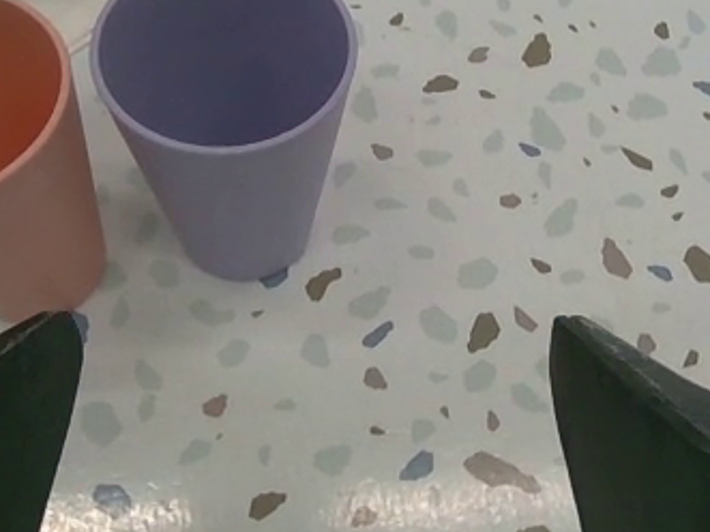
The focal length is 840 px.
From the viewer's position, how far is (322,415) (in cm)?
34.9

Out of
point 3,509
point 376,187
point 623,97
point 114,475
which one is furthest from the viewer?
point 623,97

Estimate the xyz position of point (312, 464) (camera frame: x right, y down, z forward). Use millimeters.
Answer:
(-17, 78, 341)

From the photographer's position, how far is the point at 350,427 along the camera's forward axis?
348 millimetres

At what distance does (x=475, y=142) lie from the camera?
1.343 feet

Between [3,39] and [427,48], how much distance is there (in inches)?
8.69

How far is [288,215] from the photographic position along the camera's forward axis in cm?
31.9

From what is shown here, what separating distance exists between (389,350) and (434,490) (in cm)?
6.0

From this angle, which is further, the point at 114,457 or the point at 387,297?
the point at 387,297

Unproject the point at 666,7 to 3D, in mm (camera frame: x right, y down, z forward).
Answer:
(174, -144, 455)

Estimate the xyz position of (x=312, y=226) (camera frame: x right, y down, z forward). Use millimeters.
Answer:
(-19, -18, 370)

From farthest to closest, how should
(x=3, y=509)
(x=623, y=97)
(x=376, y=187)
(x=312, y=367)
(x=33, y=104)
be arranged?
(x=623, y=97), (x=376, y=187), (x=312, y=367), (x=33, y=104), (x=3, y=509)

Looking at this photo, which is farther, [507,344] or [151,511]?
[507,344]

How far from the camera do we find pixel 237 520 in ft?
1.08

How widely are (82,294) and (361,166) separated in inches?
5.51

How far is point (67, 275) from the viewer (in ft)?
1.08

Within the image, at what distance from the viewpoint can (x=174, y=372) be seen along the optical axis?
35.3 centimetres

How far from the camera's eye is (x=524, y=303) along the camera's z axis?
14.77 inches

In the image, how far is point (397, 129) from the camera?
410 mm

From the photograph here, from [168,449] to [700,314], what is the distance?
0.24 meters

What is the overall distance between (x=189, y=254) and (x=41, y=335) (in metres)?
0.23

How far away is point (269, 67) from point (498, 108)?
141 mm

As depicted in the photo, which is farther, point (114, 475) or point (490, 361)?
point (490, 361)
